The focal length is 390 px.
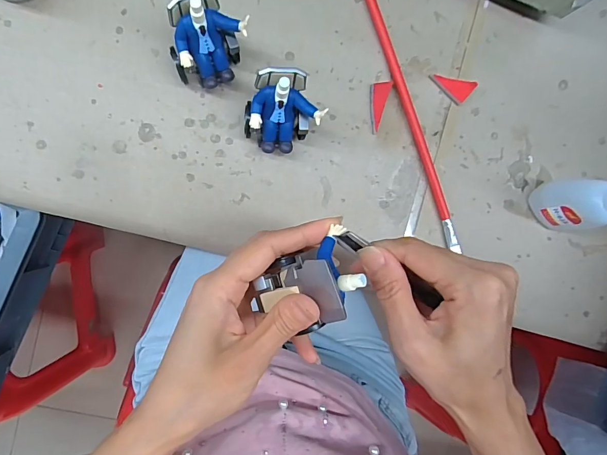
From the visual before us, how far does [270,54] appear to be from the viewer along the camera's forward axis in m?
0.317

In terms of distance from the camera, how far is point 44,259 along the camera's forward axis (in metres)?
0.473

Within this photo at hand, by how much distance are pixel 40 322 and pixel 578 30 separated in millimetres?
1197

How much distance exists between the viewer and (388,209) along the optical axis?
337mm

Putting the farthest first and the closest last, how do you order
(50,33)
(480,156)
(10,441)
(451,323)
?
(10,441) → (480,156) → (50,33) → (451,323)

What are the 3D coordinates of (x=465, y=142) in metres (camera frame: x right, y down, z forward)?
(0.138, -0.072, 0.351)

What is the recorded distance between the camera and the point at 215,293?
0.637 feet

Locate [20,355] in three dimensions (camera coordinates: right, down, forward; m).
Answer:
(-0.736, 0.332, 0.924)

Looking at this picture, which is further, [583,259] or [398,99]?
[583,259]

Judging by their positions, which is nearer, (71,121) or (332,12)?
(71,121)

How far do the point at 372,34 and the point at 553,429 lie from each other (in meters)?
0.593

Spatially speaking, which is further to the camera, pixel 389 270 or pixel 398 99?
pixel 398 99

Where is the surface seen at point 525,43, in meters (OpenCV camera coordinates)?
(0.191, -0.159, 0.363)

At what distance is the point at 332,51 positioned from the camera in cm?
32.7

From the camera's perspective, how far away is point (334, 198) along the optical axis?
1.076 feet

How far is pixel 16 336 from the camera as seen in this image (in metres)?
0.473

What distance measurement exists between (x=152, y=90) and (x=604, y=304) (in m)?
0.442

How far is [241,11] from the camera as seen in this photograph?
1.025 ft

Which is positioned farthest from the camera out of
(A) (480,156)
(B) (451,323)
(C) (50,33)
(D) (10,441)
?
(D) (10,441)

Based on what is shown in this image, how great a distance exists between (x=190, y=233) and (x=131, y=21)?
0.171m

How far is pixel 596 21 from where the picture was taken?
1.236 ft

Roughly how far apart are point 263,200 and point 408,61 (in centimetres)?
16.9

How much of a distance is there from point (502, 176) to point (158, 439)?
1.113 feet
